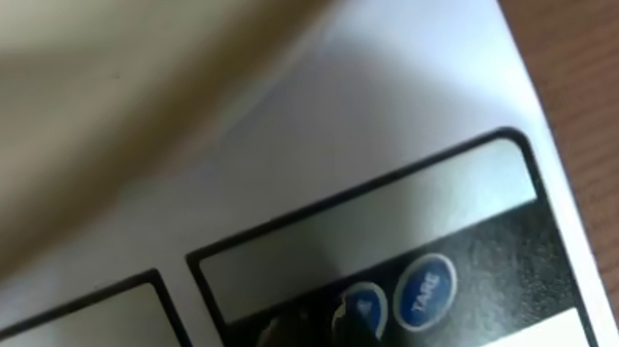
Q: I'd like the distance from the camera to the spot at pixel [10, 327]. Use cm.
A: The spot at pixel [10, 327] sits about 9.5 centimeters away.
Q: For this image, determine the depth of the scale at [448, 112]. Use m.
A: Maybe 0.095 meters.
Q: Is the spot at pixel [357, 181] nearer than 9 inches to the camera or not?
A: Yes.
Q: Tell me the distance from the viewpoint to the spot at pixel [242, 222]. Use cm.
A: The depth is 9.5 centimeters.
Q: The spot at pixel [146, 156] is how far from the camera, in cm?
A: I'd estimate 9.2 centimeters.
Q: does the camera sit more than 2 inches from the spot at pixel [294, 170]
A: Yes.
